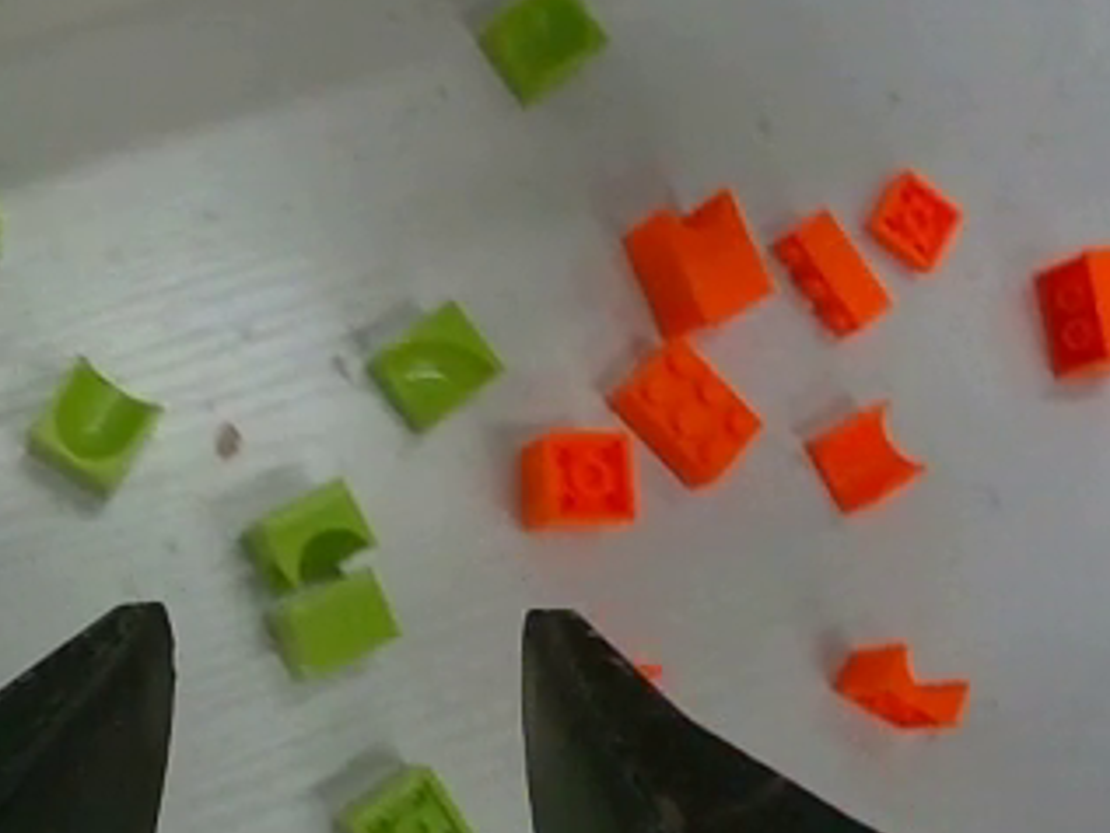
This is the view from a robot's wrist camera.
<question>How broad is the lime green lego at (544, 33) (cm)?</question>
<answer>Around 2 centimeters across.</answer>
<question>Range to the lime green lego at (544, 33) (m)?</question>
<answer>0.26 meters or so.</answer>
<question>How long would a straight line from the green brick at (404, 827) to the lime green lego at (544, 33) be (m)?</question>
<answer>About 0.15 meters apart.</answer>
